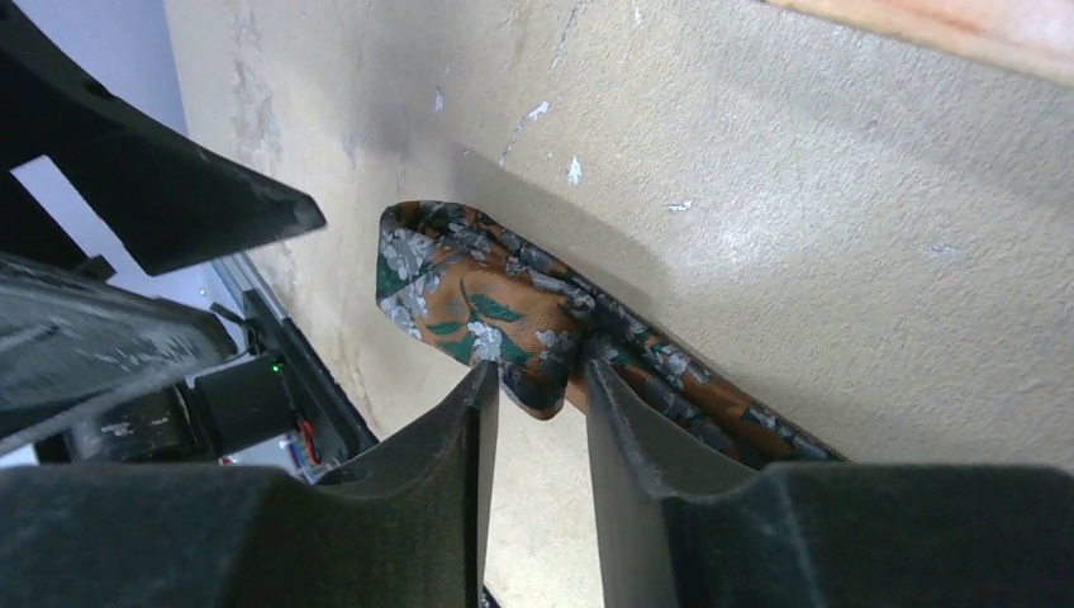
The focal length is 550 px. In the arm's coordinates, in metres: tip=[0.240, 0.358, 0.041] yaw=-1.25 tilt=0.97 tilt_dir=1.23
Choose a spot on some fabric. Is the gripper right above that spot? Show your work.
Fabric: at (479, 294)
Where the gripper would land: (541, 369)
Offset right in the image ~ -0.020 m
Offset up in the image ~ 0.017 m
Image right, in the arm's axes = (cos(yaw), sin(yaw)) = (cos(-1.25), sin(-1.25)) = (0.315, -0.949)
Image up, in the arm's axes = (-sin(yaw), cos(yaw)) = (0.949, 0.315)
Move = offset right * image right + offset up * image up = -0.020 * (0.315, -0.949) + 0.017 * (0.949, 0.315) = (0.010, 0.024) m
Goal = tip + move = (0.240, 0.358) + (0.010, 0.024) = (0.250, 0.382) m
Length of the move = sqrt(0.010**2 + 0.024**2) = 0.026 m
Lined up (within 0.02 m)? 0.026 >= 0.02, so no
